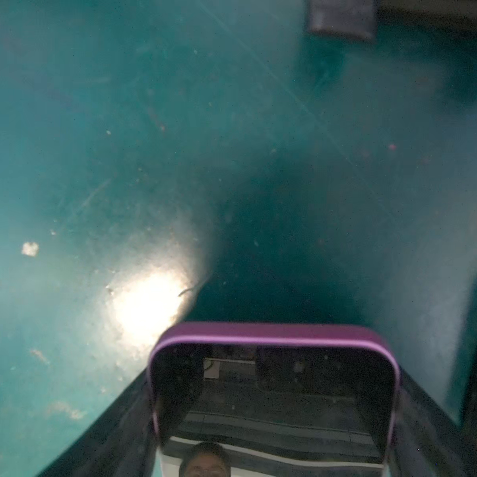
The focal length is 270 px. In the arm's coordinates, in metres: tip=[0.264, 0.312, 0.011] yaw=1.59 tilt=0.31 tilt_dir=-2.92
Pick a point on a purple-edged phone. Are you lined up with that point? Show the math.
Purple-edged phone: pixel (274, 396)
Going straight down, the gripper lands at: (262, 372)
Gap right in the picture ≈ 0.005 m
Gap up in the picture ≈ 0.002 m
Picture right, in the arm's axes = (cos(yaw), sin(yaw)) = (cos(1.59), sin(1.59)) = (-0.019, 1.000)
Picture up, in the arm's axes = (-sin(yaw), cos(yaw)) = (-1.000, -0.019)
Move = gap right · picture right + gap up · picture up = 0.005 · (-0.019, 1.000) + 0.002 · (-1.000, -0.019) = (-0.002, 0.005) m
New position = tip + move = (0.264, 0.312) + (-0.002, 0.005) = (0.262, 0.317) m
Distance to move = √((-0.002)² + 0.005²) = 0.005 m
Lined up (within 0.02 m)? 0.005 < 0.02, so yes
